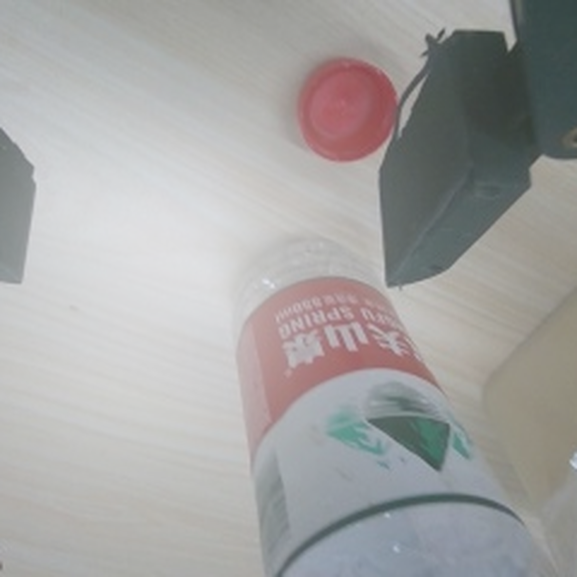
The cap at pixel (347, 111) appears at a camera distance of 7.1 in.
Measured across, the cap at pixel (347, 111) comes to 1.3 in.
